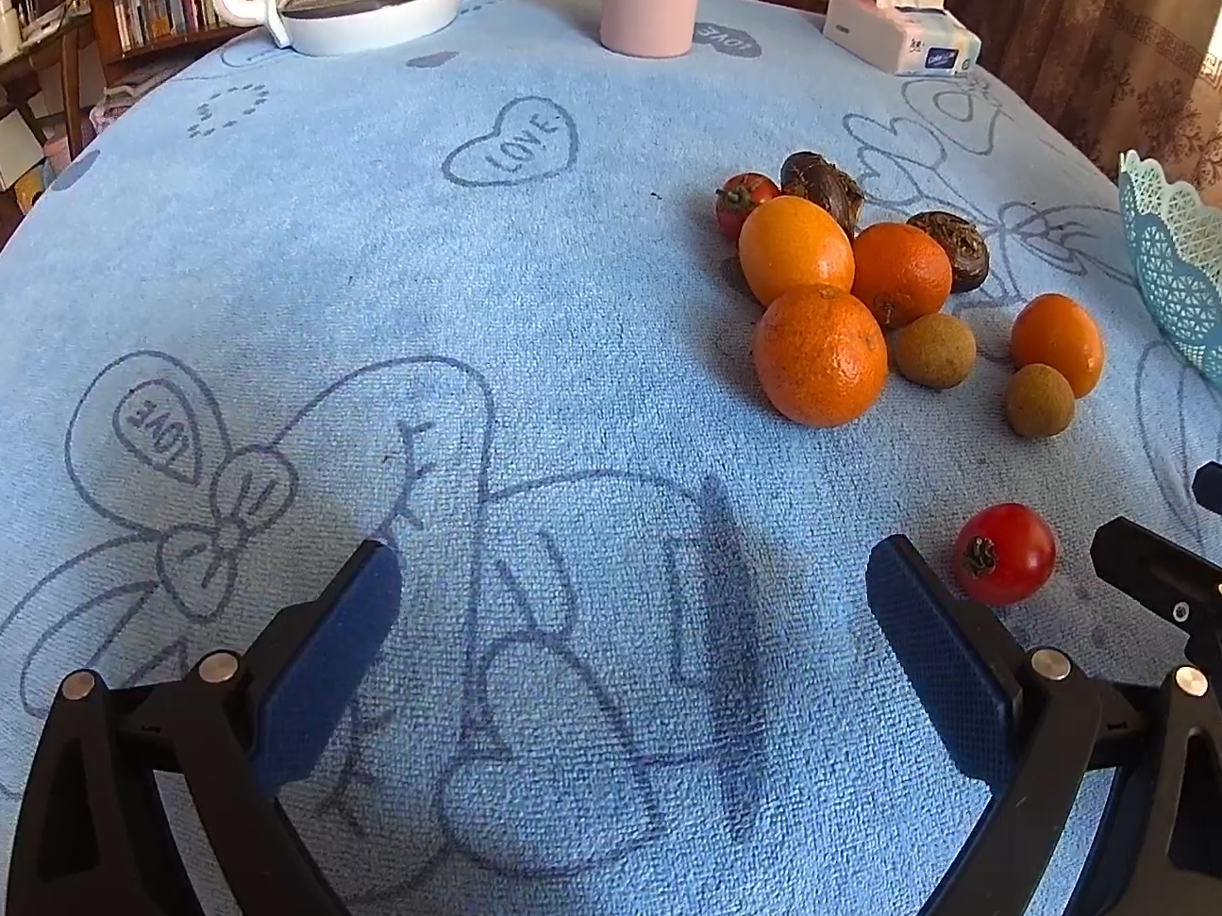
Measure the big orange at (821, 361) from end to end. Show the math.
Physical span ≈ 3.8 cm
Opposite edges: (800, 286), (839, 423)
Span in pixels = √((839 − 800)² + (423 − 286)²) = 142 px
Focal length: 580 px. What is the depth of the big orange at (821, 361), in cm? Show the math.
Depth = focal length × physical span / span in pixels = 580 × 3.8 / 142 = 15.5 cm
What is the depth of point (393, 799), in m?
0.084
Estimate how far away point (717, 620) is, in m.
0.120
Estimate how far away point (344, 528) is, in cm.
12.3
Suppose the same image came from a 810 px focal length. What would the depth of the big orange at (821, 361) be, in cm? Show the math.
Depth = focal length × physical span / span in pixels = 810 × 3.8 / 142 = 21.7 cm
